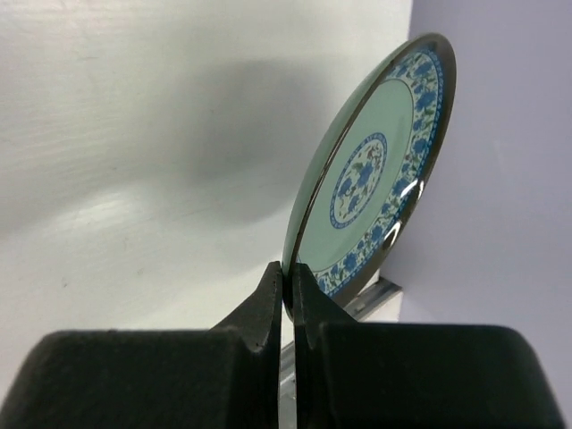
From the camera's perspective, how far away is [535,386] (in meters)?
0.031

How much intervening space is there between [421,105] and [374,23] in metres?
0.155

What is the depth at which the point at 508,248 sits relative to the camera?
0.354 meters

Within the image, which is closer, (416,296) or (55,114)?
(55,114)

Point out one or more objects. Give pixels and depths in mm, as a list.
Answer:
- blue-white plate (366,171): 185 mm

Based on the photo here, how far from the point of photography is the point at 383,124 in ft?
0.574

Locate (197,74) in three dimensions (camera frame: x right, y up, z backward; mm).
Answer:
(-54, 83, -205)

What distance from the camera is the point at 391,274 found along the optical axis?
477mm

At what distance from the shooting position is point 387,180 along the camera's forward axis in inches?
8.11

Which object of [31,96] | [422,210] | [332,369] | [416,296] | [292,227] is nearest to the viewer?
[332,369]

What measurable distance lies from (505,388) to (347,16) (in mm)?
299

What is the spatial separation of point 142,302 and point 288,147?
15.1 cm

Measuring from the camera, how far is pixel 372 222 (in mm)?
214

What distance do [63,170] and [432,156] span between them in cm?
20.3

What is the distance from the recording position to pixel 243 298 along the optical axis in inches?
11.45

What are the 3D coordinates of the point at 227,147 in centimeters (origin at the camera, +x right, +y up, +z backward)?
(-4.2, 4.6, -23.4)

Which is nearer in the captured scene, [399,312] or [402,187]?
[402,187]

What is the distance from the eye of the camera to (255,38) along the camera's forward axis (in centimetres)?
22.4
